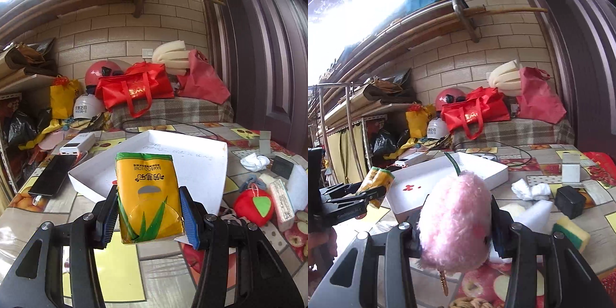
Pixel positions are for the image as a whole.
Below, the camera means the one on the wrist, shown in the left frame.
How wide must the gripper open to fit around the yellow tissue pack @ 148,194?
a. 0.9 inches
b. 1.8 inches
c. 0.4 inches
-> b
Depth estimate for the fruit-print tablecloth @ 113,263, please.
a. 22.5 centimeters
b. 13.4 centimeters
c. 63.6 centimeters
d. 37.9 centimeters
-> b
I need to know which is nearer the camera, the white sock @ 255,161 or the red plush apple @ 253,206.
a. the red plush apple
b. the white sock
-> a
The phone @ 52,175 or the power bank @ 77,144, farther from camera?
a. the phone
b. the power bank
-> b
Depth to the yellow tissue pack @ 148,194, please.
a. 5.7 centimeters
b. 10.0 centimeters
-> b
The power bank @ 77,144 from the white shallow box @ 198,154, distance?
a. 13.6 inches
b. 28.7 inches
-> a
